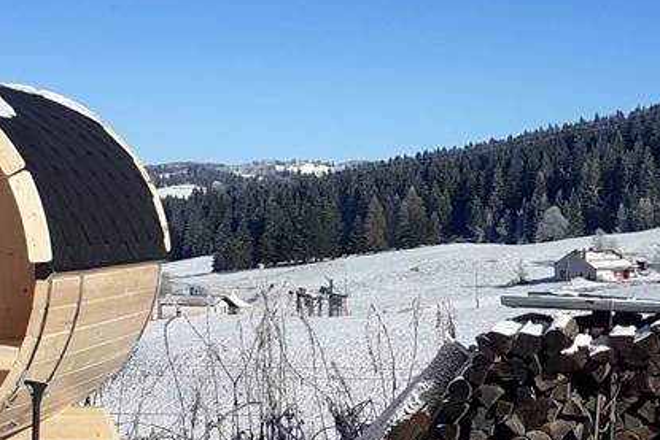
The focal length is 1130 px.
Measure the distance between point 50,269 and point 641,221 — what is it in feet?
244

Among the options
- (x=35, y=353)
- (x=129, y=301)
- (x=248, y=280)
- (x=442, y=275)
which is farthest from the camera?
(x=248, y=280)

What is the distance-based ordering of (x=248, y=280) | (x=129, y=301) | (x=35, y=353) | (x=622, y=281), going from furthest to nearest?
1. (x=248, y=280)
2. (x=622, y=281)
3. (x=129, y=301)
4. (x=35, y=353)

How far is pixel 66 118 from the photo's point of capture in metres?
7.96

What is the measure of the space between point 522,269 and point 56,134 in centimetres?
5113

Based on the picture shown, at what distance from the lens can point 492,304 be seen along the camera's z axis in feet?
117

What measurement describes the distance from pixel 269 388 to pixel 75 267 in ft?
9.65

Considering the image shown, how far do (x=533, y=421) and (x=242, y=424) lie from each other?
17.9 ft

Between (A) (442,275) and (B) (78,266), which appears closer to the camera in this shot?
(B) (78,266)

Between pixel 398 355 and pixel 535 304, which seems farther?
pixel 398 355

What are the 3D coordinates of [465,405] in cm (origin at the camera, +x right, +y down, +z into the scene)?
(87, 120, 721)

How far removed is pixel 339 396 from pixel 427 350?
8824 millimetres

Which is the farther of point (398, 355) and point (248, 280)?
point (248, 280)

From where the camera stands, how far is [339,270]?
67.2 m

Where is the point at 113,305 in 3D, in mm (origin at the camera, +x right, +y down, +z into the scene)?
(-1364, 548, 7432)

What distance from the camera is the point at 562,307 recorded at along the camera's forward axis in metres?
7.56

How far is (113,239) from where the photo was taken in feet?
23.8

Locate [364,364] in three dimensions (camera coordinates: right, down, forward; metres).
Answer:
(0.55, 2.24, 17.52)

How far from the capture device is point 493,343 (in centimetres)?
714

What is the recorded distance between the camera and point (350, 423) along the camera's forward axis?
29.6 feet

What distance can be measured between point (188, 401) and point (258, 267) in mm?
64803

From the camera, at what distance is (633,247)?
62.5 m

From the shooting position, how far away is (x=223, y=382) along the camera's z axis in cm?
1594
